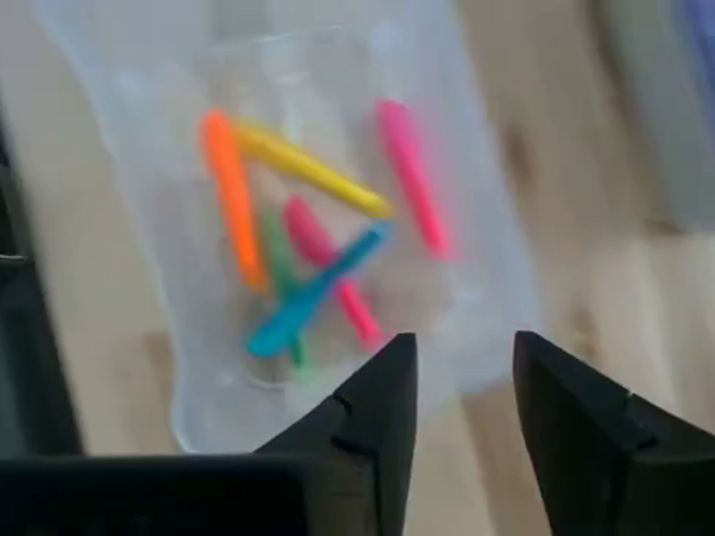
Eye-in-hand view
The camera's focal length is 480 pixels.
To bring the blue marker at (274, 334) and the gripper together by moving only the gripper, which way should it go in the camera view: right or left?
Left.
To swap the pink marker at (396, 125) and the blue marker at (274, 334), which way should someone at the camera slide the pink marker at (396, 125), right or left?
Left.
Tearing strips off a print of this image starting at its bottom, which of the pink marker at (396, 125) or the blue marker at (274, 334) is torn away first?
The blue marker.
